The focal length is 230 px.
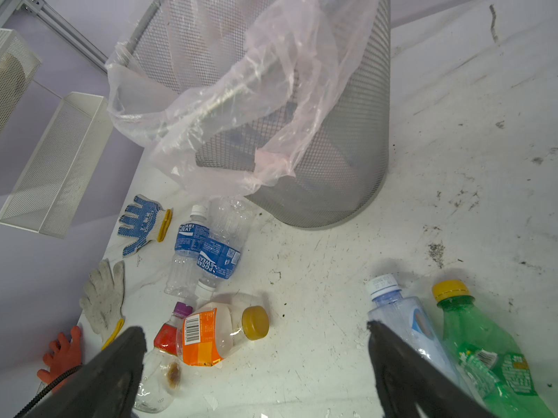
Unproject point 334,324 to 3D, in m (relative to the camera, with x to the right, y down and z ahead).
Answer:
(0.071, 0.141, 0.322)

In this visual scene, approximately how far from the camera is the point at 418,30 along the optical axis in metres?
0.420

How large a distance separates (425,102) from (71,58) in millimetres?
853

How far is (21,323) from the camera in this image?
504 millimetres

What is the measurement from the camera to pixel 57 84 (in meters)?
0.541

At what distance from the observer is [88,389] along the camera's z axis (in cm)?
6.1

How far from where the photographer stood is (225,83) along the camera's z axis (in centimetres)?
10.9

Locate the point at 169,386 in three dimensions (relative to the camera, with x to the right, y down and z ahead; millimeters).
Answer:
(-183, 276, 380)

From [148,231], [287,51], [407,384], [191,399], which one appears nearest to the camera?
[407,384]

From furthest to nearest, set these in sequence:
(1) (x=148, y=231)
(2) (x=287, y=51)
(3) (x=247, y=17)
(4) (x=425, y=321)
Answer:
1. (1) (x=148, y=231)
2. (3) (x=247, y=17)
3. (4) (x=425, y=321)
4. (2) (x=287, y=51)

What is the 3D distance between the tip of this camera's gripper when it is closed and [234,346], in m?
0.296

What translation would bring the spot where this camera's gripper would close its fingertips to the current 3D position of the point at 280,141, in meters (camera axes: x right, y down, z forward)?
(0.012, -0.090, 0.062)

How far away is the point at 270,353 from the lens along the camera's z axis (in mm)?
343

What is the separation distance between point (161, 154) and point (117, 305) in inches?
21.32

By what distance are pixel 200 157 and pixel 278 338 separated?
0.956 feet

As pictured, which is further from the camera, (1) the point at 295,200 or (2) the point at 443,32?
(2) the point at 443,32

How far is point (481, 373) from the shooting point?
22.2 centimetres

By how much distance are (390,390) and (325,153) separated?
157 millimetres

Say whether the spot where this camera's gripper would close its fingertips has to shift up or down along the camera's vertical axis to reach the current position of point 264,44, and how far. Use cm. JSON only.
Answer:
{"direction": "up", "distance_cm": 11.9}

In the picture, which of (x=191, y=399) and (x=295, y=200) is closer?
(x=295, y=200)

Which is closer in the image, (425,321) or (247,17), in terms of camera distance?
(425,321)

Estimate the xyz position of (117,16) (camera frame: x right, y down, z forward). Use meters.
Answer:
(-0.393, -0.440, 0.519)

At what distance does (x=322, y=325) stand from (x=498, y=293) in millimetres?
188

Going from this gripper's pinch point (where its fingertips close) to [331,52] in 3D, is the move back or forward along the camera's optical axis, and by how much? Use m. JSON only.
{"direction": "forward", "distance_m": 0.022}

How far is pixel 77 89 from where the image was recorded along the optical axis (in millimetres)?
596

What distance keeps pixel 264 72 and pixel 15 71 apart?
1.964ft

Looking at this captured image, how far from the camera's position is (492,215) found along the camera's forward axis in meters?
0.296
